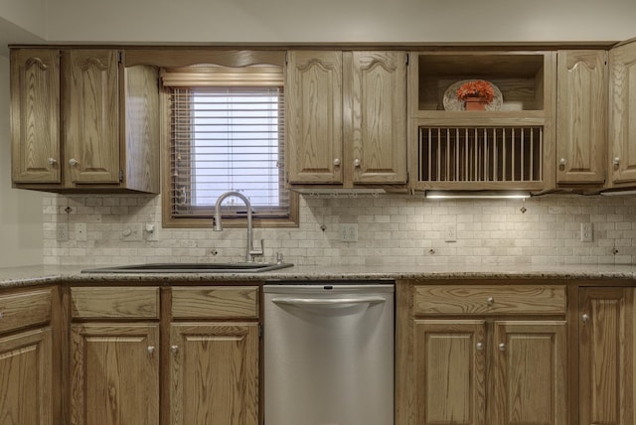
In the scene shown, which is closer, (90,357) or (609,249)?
(90,357)

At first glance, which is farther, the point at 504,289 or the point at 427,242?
the point at 427,242

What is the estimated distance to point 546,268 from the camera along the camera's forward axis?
2324mm

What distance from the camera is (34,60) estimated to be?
95.7 inches

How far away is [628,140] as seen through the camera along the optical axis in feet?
7.66

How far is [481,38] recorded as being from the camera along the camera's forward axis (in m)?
2.41

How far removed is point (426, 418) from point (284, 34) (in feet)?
6.90

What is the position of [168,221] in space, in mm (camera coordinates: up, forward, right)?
(-59, 2771, -930)

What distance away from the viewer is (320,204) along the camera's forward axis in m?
2.75

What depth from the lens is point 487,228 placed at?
2.72 m

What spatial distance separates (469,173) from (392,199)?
48 cm

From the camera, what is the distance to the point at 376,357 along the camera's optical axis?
211 centimetres

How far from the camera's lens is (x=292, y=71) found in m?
2.43

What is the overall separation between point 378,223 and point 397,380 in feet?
3.13

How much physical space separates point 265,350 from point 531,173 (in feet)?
5.64

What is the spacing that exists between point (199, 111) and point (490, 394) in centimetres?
228

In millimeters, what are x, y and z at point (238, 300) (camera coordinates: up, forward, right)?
(-421, 2131, -382)

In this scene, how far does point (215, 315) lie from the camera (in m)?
2.13

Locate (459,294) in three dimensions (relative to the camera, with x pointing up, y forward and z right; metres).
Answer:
(-0.39, 2.13, 0.68)

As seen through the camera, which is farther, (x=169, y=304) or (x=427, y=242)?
(x=427, y=242)

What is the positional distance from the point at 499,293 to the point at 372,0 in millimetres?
1677
